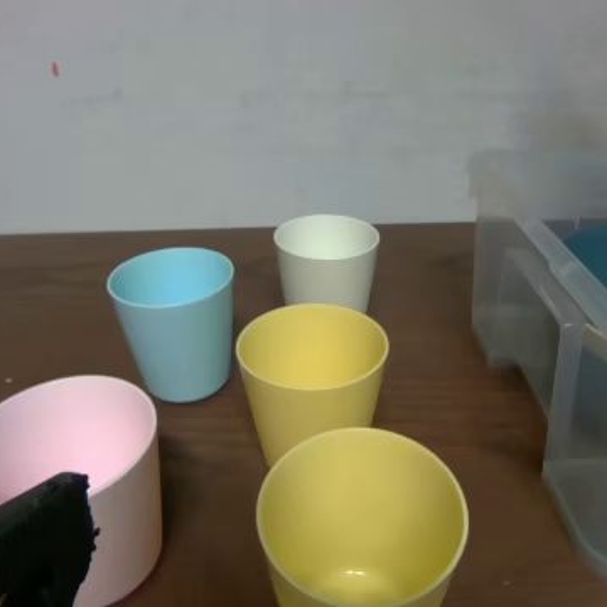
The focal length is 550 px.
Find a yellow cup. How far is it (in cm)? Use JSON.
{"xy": [311, 348], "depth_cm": 31.8}
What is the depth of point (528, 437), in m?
0.339
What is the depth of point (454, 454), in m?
0.327
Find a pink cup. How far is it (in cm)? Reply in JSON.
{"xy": [75, 424], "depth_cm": 25.9}
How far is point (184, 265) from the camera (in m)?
0.363
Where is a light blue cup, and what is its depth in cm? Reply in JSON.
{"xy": [172, 285], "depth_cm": 36.5}
